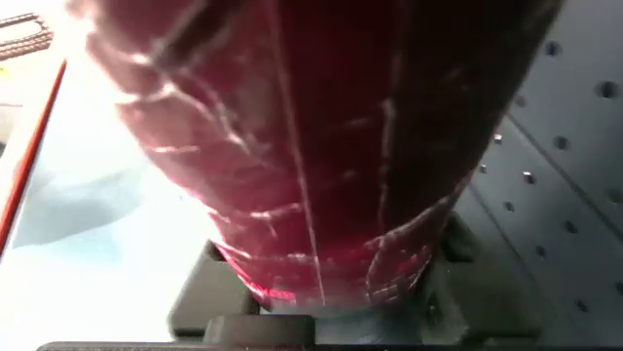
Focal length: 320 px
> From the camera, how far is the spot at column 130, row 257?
Looks like 19.2 cm.
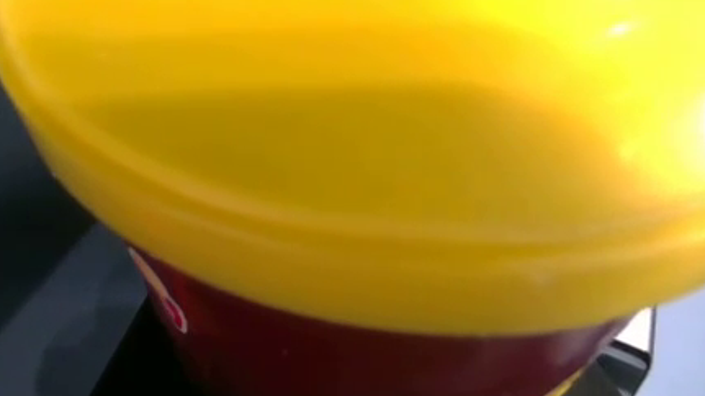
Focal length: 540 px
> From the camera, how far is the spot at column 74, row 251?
Looks like 29.5 cm.
